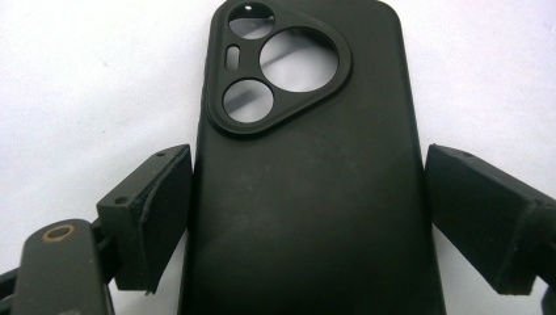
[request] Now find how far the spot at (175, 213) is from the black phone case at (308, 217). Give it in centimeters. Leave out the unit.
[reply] 3.8
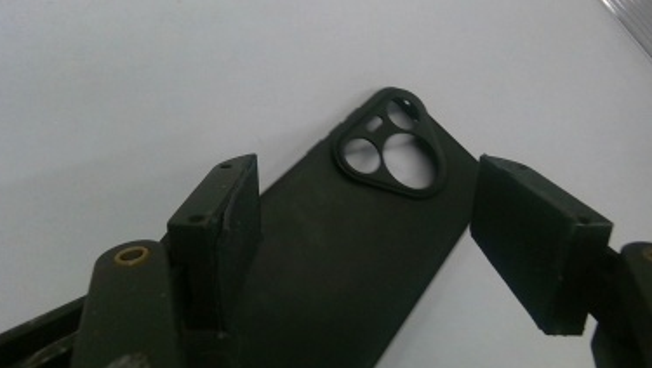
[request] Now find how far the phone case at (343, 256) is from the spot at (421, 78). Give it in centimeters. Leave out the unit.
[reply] 12.2
